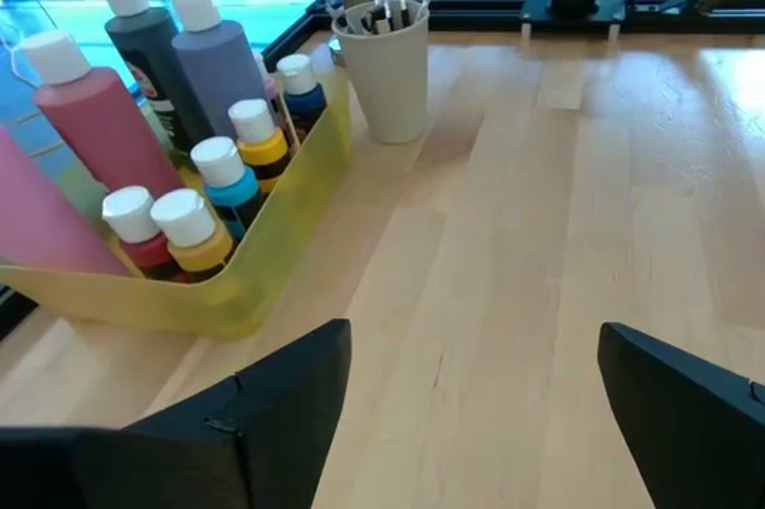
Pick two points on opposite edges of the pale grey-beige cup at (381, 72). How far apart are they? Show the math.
Physical size ≈ 7.1 cm
Endpoints: (347, 72), (427, 72)
Apparent size = 427 − 347 = 80 px
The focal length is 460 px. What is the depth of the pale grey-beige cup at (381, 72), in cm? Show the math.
Depth = focal length × physical size / apparent size = 460 × 7.1 / 80 = 40.8 cm
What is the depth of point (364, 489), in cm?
23.7
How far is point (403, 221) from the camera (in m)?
0.375
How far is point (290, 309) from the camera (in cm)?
32.3
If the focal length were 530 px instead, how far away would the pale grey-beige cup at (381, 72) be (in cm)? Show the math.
Depth = focal length × physical size / apparent size = 530 × 7.1 / 80 = 47.0 cm
